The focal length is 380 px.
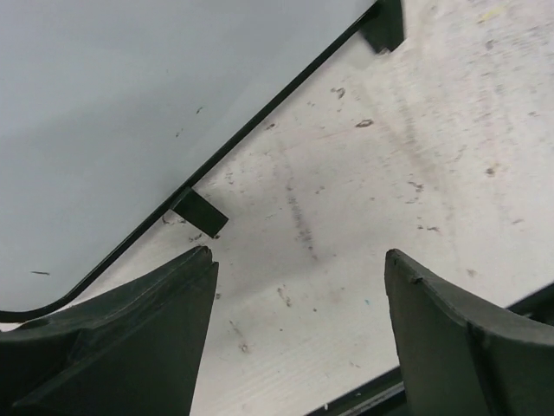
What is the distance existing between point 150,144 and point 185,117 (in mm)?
18

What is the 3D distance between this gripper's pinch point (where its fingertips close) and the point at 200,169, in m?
0.069

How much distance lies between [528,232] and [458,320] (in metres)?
0.226

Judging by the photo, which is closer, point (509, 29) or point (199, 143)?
point (199, 143)

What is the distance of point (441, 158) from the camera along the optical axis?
0.232 metres

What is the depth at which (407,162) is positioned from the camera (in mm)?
229

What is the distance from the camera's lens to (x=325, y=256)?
8.86 inches

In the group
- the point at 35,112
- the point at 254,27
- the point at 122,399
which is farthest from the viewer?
the point at 254,27

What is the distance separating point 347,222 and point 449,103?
101mm

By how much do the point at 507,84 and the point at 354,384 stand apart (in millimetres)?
222

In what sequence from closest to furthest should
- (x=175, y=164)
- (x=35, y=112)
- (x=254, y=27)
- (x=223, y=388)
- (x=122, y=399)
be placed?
(x=122, y=399) → (x=35, y=112) → (x=254, y=27) → (x=175, y=164) → (x=223, y=388)

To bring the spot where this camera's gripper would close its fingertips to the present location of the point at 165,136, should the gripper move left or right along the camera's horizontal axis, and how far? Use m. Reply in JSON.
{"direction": "left", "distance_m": 0.054}

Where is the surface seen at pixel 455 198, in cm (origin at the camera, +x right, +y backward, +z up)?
(11.8, -23.7, 0.7)

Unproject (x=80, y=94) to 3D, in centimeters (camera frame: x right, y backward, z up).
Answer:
(-6.3, -12.6, 3.7)

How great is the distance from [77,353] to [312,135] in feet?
0.569

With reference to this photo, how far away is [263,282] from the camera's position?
22.0 cm

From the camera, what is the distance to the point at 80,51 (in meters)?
0.118

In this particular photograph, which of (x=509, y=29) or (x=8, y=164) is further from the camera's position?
(x=509, y=29)

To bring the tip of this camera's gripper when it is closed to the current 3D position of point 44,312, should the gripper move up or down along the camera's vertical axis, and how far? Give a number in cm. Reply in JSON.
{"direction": "down", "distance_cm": 2.9}

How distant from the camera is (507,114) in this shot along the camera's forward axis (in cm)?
23.9

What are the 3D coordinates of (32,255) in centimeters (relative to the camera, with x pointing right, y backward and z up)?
(-9.5, -15.4, -1.8)

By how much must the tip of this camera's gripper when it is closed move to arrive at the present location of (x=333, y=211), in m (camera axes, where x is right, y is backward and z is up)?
(0.026, -0.074, 0.016)

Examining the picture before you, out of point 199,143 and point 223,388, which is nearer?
point 199,143

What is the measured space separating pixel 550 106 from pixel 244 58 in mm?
222

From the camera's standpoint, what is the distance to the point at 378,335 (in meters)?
0.236

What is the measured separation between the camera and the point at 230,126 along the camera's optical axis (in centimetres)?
17.9

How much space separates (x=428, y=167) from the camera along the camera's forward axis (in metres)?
0.232
